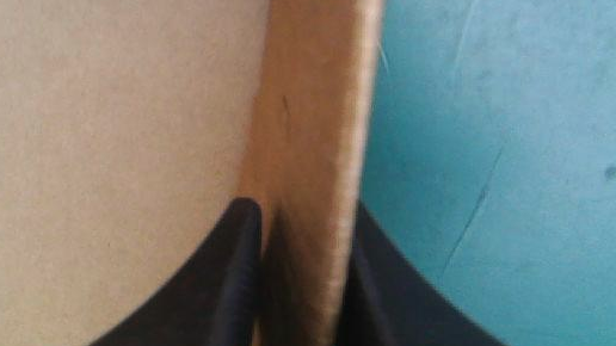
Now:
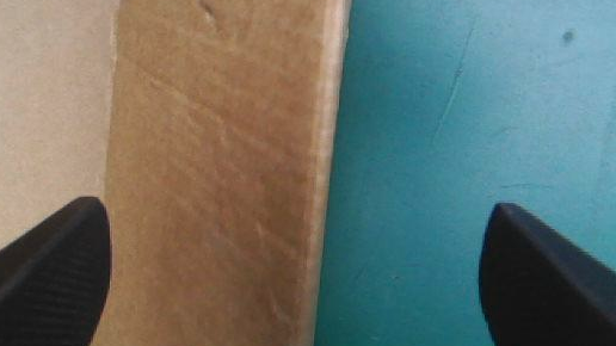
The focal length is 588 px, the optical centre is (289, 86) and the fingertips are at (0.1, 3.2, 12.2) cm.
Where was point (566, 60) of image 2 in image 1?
[607, 197]
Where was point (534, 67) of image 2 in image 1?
[569, 200]
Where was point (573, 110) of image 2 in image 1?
[610, 253]
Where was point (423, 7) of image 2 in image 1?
[448, 119]
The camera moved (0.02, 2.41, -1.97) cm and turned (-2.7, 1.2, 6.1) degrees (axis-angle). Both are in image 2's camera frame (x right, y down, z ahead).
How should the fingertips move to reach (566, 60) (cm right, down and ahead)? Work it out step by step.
Match in image 1: (607, 197)
Lens distortion: small
Corrected for the turn = (607, 197) rotated by (2.7, -1.2, -6.1) degrees = (598, 134)
Parallax in y = 134 - 60 = 74 px
Pixels from centre = 134 - 86 = 48 px
Depth = (focal length * move down - pixels from centre * move ahead) / parallax = (588 * 2.41 - 48 * (-1.97)) / 74 = (1417.08 - (-94.56)) / 74 = 1511.64 / 74 = 20.4 cm
Right of the camera = (x - centre x) * depth / focal length = (566 - 289) * 20.4 / 588 = 9.6 cm
Down from the camera = (y - centre y) * depth / focal length = (60 - 86) * 20.4 / 588 = -0.9 cm
From the fingertips = (right, down, depth) - fingertips = (9.6, -0.9, 20.4) - (0.1, 3.2, 12.2) = (9.5, -4.1, 8.2) cm
Between the fingers? no
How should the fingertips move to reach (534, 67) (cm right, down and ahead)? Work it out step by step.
Match in image 1: (569, 200)
Lens distortion: small
Corrected for the turn = (569, 200) rotated by (2.7, -1.2, -6.1) degrees = (561, 141)
Parallax in y = 141 - 67 = 74 px
Pixels from centre = 141 - 86 = 55 px
Depth = (focal length * move down - pixels from centre * move ahead) / parallax = (588 * 2.41 - 55 * (-1.97)) / 74 = (1417.08 - (-108.35)) / 74 = 1525.43 / 74 = 20.6 cm
Right of the camera = (x - centre x) * depth / focal length = (534 - 289) * 20.6 / 588 = 8.6 cm
Down from the camera = (y - centre y) * depth / focal length = (67 - 86) * 20.6 / 588 = -0.7 cm
From the fingertips = (right, down, depth) - fingertips = (8.6, -0.7, 20.6) - (0.1, 3.2, 12.2) = (8.5, -3.9, 8.4) cm
Between the fingers? no
